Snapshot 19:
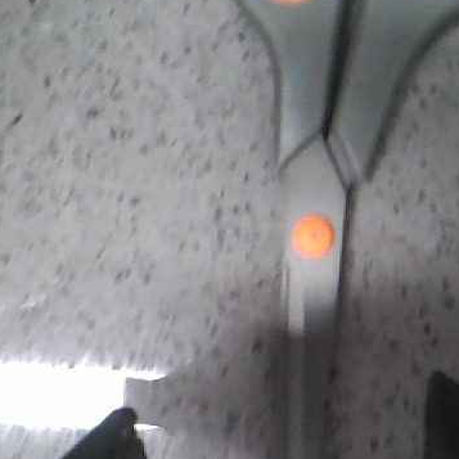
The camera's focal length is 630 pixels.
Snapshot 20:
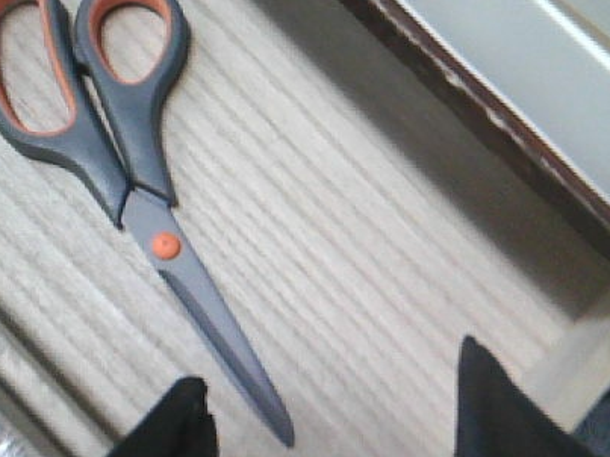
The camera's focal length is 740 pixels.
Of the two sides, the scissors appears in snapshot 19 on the right.
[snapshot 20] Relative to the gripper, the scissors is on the left.
